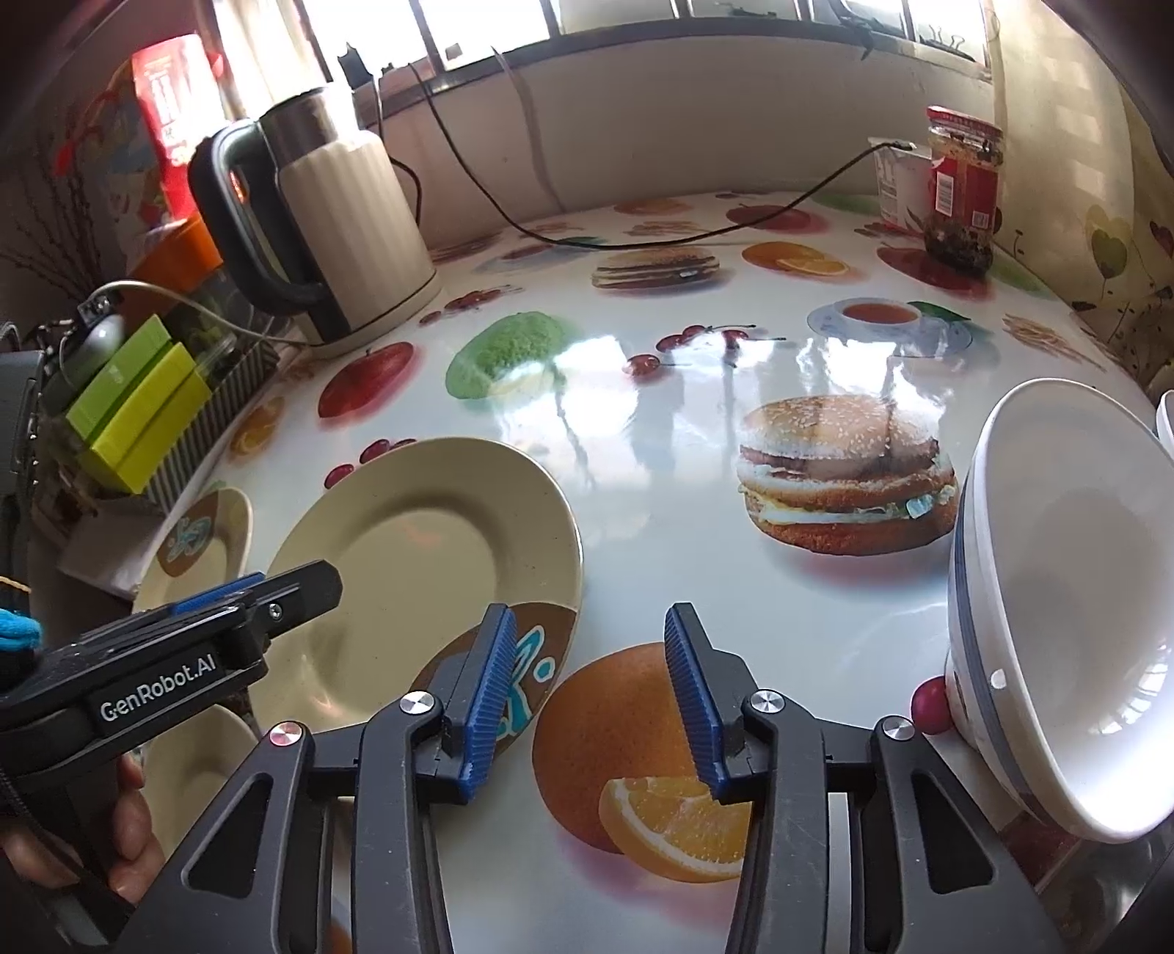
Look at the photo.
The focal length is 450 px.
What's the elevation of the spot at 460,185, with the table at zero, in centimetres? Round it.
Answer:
7
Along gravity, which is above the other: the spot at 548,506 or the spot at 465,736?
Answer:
spot at 465,736
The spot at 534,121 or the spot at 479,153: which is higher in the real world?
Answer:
spot at 534,121
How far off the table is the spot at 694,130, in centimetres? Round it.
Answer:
8
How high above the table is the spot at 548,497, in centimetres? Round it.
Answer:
2
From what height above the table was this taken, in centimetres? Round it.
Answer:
13
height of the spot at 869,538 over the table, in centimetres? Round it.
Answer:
0
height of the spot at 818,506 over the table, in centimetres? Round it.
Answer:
0
